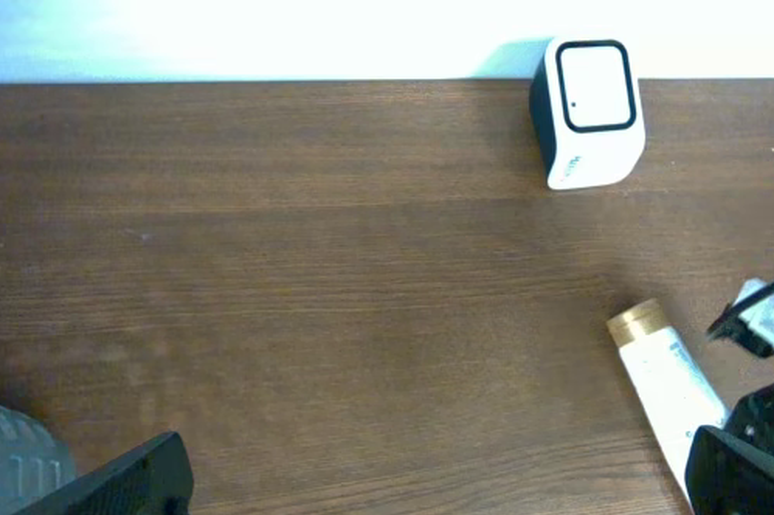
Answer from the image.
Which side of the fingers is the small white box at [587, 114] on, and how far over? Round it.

right: 13 centimeters

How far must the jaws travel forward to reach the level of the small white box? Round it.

41 centimeters

